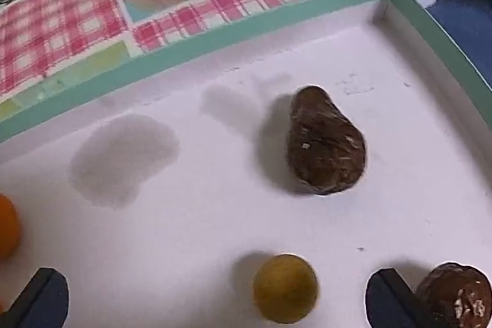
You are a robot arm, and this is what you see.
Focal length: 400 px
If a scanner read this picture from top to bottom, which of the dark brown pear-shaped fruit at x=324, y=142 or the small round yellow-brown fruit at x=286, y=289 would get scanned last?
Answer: the small round yellow-brown fruit
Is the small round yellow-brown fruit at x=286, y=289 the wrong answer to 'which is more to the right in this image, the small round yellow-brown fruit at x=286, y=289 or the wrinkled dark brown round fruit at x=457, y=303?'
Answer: yes
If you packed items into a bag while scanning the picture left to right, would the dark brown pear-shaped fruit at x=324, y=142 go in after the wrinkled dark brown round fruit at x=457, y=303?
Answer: no
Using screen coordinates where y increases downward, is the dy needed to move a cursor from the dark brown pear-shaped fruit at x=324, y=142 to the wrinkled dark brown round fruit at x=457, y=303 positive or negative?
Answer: positive
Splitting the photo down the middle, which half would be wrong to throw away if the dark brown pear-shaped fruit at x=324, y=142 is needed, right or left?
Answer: right
